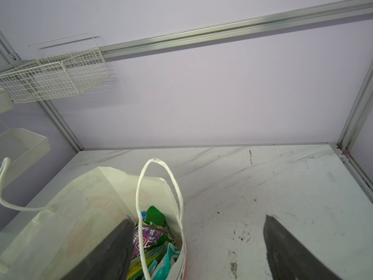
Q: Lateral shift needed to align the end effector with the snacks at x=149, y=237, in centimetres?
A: About 8.3cm to the left, I think.
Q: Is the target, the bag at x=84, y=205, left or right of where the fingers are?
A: Hmm, left.
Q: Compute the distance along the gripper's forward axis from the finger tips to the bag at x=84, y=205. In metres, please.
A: 0.133m along the approach axis.
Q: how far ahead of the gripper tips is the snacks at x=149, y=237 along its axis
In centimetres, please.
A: Looks like 11.7cm.
